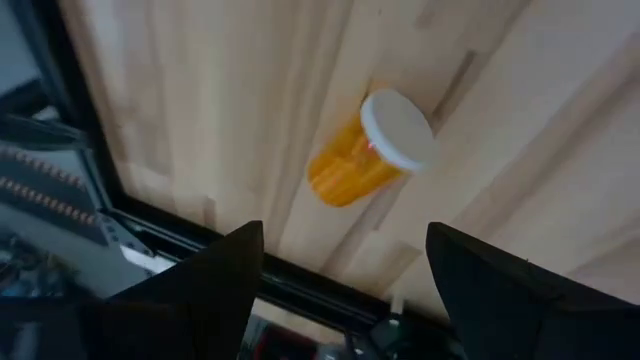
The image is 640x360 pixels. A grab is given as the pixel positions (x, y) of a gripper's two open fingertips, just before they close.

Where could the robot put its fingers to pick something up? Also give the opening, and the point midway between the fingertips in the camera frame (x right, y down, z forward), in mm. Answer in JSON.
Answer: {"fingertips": [[311, 112], [425, 175]], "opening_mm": 77, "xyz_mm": [28, -22, 190]}

